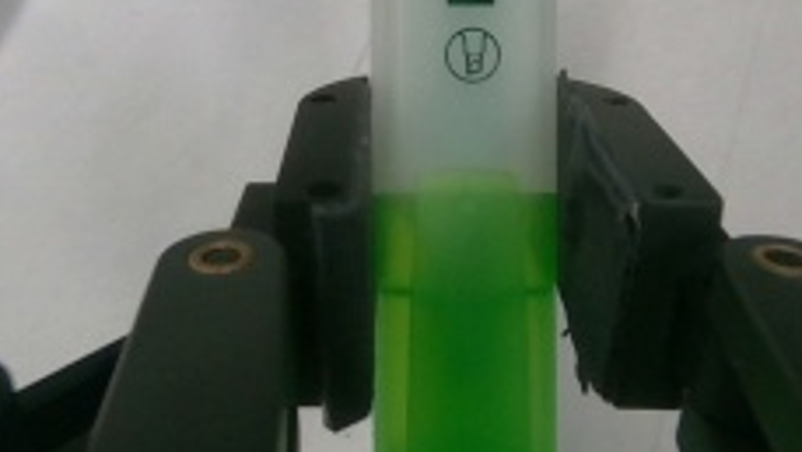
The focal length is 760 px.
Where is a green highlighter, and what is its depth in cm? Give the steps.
Pixel: (464, 148)
Opposite edges: (372, 150), (555, 150)
Size in the image = 555 − 372 = 183 px
Physical size ≈ 2.2 cm
Distance = focal length × physical size ÷ size in the image = 760 × 2.2 ÷ 183 = 9.1 cm
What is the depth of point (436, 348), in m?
0.088
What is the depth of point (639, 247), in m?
0.079
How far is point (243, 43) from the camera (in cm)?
19.4
